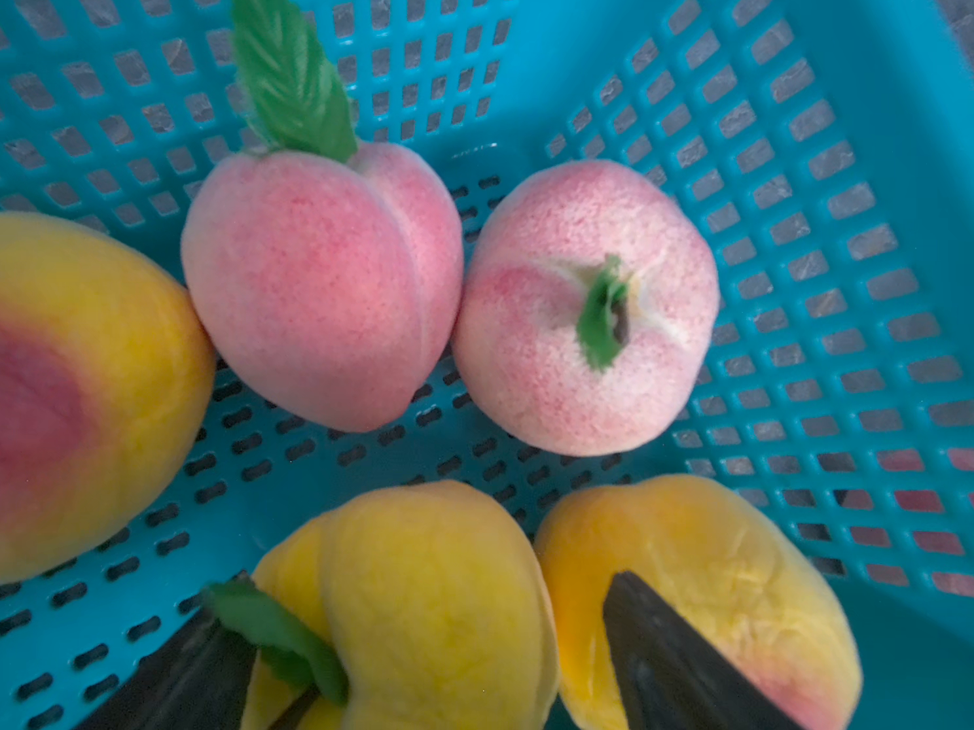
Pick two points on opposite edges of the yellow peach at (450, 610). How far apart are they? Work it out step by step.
True span ~ 5.2 cm
Opposite edges: (309, 627), (549, 599)
Apparent span = sqrt((549 - 309)**2 + (627 - 599)**2) = 242 px
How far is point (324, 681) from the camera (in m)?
0.083
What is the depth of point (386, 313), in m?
0.098
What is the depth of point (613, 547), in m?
0.115
